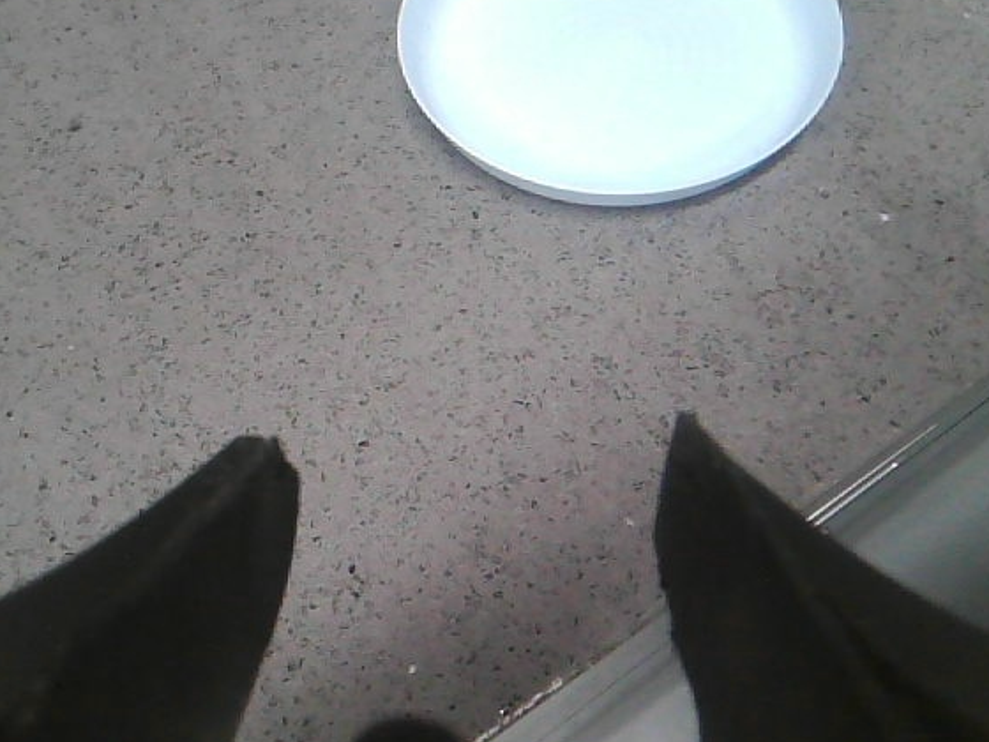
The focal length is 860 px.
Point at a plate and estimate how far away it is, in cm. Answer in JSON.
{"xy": [606, 59], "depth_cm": 37.4}
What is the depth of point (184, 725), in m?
0.087
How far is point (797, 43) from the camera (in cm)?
36.7
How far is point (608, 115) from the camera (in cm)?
35.7
